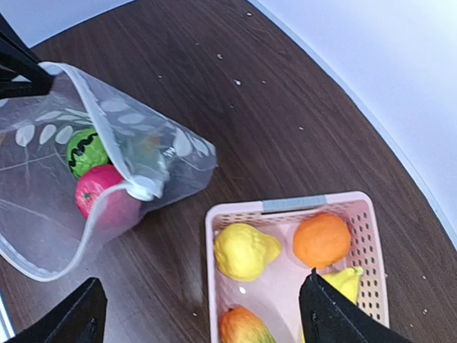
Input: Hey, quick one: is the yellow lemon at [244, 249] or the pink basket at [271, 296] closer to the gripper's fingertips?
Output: the yellow lemon
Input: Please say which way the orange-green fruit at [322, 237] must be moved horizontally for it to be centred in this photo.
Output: left
